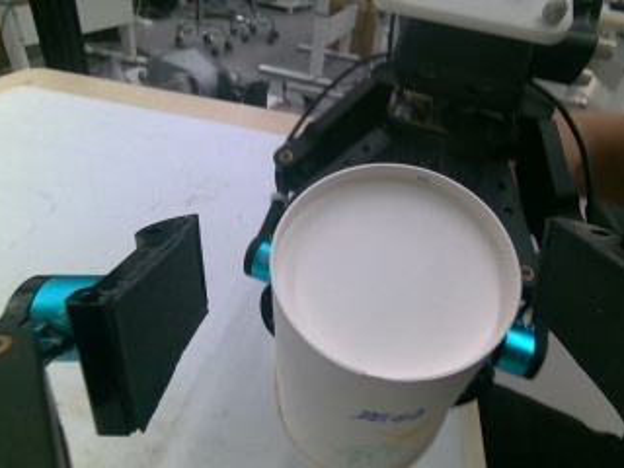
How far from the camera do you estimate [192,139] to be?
1.481ft

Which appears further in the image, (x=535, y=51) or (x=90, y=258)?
(x=90, y=258)

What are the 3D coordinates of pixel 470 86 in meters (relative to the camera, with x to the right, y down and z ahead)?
(0.052, -0.048, 0.136)

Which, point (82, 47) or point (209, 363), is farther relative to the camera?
point (82, 47)

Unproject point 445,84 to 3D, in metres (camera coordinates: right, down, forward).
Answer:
(0.045, -0.050, 0.141)

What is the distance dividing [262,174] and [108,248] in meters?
0.158

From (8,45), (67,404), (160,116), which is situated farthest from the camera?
(8,45)

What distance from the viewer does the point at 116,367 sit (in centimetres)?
6.9

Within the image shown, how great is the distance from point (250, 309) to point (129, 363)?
0.203 meters

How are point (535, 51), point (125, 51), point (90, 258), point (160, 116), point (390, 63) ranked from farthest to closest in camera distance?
point (125, 51), point (160, 116), point (90, 258), point (390, 63), point (535, 51)

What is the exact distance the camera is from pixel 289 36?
353.9 centimetres

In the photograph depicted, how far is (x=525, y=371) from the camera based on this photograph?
0.422 ft

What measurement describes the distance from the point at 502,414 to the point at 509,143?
0.907 feet

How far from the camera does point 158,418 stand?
0.208 m

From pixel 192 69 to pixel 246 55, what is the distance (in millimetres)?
1252

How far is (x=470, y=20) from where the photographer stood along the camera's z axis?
11.2cm

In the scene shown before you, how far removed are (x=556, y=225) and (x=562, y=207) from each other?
0.215 ft

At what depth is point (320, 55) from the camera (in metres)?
2.511

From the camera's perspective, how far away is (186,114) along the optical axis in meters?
0.526

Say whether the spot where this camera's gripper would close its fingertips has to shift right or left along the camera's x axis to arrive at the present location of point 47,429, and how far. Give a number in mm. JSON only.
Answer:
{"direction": "left", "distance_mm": 45}

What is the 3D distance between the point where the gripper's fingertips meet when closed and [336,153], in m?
0.071

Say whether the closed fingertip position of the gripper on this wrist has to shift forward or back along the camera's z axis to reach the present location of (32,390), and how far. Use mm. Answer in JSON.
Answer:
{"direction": "back", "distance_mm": 58}

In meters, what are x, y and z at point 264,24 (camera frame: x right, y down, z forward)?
(-0.403, -1.787, 3.611)

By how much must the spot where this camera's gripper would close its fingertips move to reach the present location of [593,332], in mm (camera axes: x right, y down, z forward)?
(37, 11, -38)

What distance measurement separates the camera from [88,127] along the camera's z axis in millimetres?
446

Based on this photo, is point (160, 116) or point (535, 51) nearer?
point (535, 51)

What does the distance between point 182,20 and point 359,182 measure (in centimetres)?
392.8
